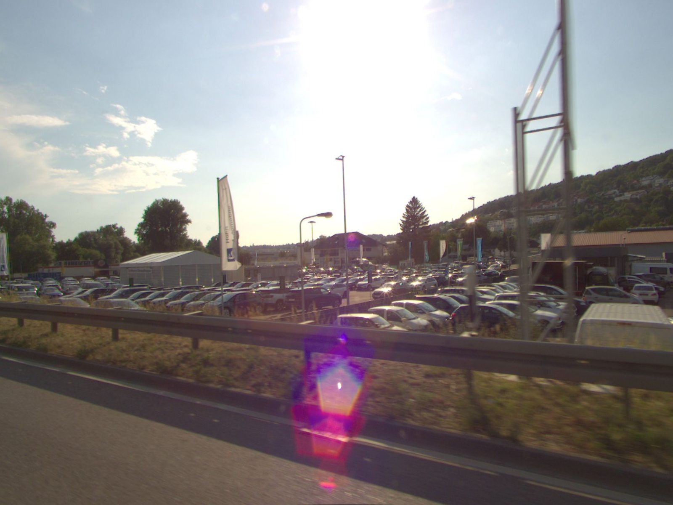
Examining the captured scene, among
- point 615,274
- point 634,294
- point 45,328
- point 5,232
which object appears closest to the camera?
point 45,328

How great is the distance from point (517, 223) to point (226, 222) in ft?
51.6

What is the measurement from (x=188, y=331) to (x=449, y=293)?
79.8 ft

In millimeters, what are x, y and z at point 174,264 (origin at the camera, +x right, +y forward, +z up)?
(-21522, 55235, -1499)

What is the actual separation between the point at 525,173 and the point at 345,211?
23250mm

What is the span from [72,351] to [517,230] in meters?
6.86

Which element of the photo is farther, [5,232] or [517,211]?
[5,232]

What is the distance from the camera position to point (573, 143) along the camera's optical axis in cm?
466

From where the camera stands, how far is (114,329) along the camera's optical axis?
273 inches

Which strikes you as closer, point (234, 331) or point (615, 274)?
point (234, 331)

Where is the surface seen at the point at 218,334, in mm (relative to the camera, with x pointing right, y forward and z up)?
(-1552, 5417, -1035)

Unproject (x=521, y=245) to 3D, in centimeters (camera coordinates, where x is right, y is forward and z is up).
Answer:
(213, 473, 7)

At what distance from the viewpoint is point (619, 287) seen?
33.2 metres

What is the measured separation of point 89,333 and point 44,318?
78 centimetres

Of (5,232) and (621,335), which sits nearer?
(621,335)

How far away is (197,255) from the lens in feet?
190

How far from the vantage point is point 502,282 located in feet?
142

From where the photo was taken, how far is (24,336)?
763 cm

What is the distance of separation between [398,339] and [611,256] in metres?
27.4

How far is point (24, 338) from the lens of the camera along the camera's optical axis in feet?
24.6

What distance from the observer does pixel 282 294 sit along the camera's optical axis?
30.3m

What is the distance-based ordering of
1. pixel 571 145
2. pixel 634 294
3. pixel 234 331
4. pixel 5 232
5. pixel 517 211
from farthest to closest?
1. pixel 5 232
2. pixel 634 294
3. pixel 234 331
4. pixel 517 211
5. pixel 571 145

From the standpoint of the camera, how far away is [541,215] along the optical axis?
16.8 feet
